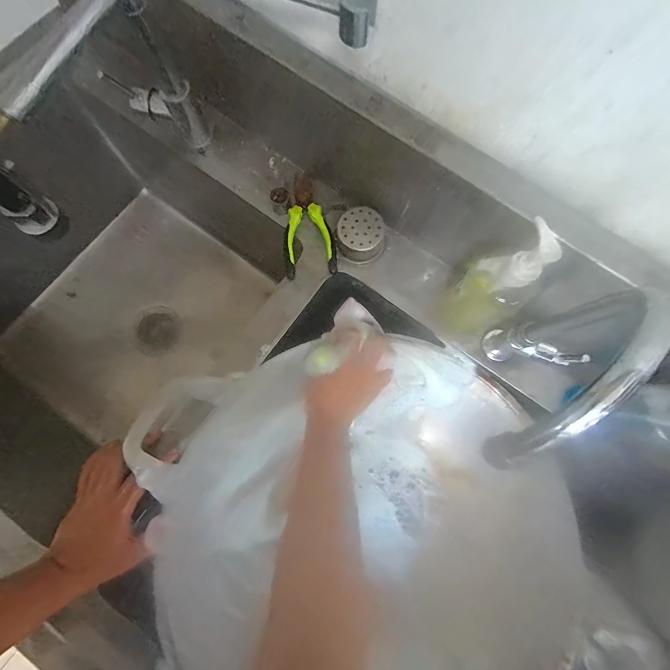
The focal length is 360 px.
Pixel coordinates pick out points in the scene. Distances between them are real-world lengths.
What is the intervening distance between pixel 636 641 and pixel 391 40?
2.233 feet

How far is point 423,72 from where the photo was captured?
349 mm

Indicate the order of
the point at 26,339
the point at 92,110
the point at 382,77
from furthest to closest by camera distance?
the point at 26,339 → the point at 92,110 → the point at 382,77

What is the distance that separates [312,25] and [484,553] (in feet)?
2.225

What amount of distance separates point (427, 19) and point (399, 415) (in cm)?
48.7

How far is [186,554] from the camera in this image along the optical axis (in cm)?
43.8

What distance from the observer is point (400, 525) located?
561 millimetres

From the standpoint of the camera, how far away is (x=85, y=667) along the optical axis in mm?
374

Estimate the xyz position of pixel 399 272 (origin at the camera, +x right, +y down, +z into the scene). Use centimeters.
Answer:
(9.4, -9.1, 52.2)

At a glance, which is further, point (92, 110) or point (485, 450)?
point (92, 110)

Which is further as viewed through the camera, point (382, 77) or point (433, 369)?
point (433, 369)

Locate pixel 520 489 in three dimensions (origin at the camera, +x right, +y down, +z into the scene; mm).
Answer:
(264, 219, 513)

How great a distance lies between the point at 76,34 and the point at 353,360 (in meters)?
0.420

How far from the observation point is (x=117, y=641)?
386 millimetres

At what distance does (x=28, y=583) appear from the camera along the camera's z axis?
350 millimetres

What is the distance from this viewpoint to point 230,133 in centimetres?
55.7

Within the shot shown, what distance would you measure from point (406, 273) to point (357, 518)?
38.5cm

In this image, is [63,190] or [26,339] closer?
[63,190]

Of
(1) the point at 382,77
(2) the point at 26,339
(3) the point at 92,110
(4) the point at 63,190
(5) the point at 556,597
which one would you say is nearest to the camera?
(1) the point at 382,77

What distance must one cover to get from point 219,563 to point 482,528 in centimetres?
36.6

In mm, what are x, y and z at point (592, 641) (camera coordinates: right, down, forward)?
(296, 353, 415)

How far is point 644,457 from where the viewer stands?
45.2 centimetres

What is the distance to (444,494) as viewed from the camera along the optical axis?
22.07 inches
